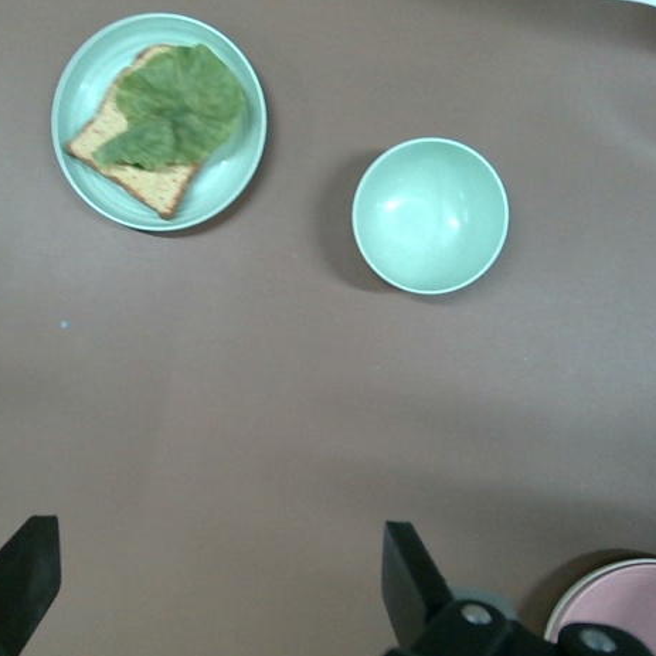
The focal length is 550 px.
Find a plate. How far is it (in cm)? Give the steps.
Location: (115, 46)
Edge pixels: (51, 121), (265, 121)
Apparent size = 265 − 51 = 214 px
Physical size ≈ 20.0 cm
Depth = focal length × physical size / apparent size = 550 × 20.0 / 214 = 51.4 cm
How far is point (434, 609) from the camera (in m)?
0.112
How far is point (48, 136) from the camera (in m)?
0.534
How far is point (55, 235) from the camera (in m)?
0.538
